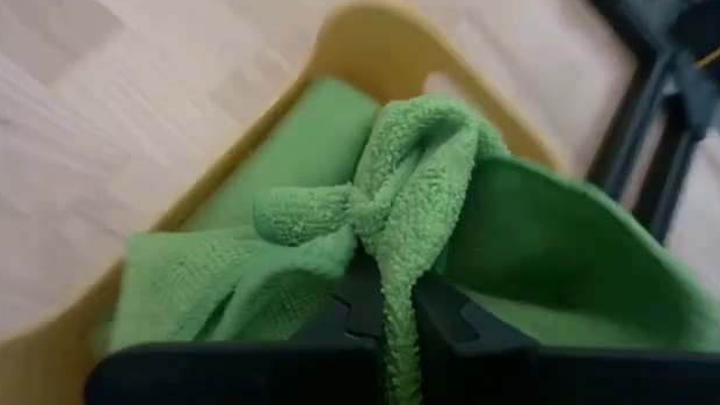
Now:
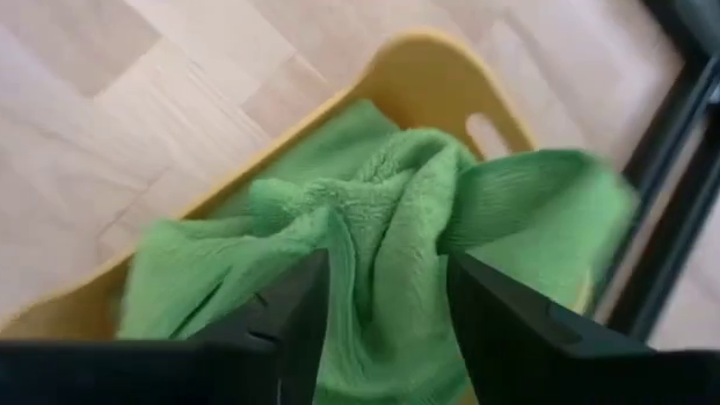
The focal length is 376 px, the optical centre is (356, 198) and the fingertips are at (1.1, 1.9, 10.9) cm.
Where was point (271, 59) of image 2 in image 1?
[239, 51]
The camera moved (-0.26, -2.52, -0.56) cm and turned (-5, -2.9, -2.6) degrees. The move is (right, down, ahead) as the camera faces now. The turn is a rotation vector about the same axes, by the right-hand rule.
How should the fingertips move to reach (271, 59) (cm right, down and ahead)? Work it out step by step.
In image 1: (239, 51)
Lens distortion: small
Corrected for the turn = (239, 51) rotated by (5, 2.9, 2.6) degrees = (263, 9)
Shift in y = 9 - 59 = -50 px
Pixels from centre = 9 - 198 = -189 px
Depth = (focal length * move down - pixels from centre * move ahead) / shift = (376 * (-2.52) - (-189) * (-0.56)) / (-50) = (-947.52 - 105.84) / (-50) = -1053.36 / (-50) = 21.1 cm
Right of the camera = (x - centre x) * depth / focal length = (271 - 356) * 21.1 / 376 = -4.8 cm
Down from the camera = (y - centre y) * depth / focal length = (59 - 198) * 21.1 / 376 = -7.8 cm
Offset = (right, down, depth) - fingertips = (-4.8, -7.8, 21.1) - (1.1, 1.9, 10.9) = (-5.9, -9.7, 10.2) cm
Would the fingertips close on that exact spot? no
